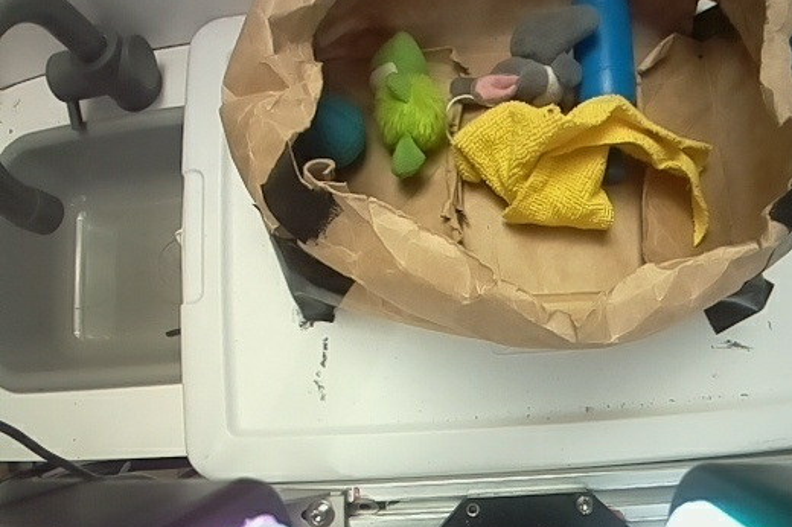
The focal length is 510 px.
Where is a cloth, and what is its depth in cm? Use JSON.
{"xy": [571, 159], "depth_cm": 24.7}
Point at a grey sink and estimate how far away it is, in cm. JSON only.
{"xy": [92, 250], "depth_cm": 37.7}
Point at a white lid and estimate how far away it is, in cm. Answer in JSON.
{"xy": [533, 395], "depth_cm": 28.1}
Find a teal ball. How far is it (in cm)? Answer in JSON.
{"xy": [335, 130], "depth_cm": 26.3}
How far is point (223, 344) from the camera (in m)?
0.29
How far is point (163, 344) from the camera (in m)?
0.37
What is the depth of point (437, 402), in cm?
28.3
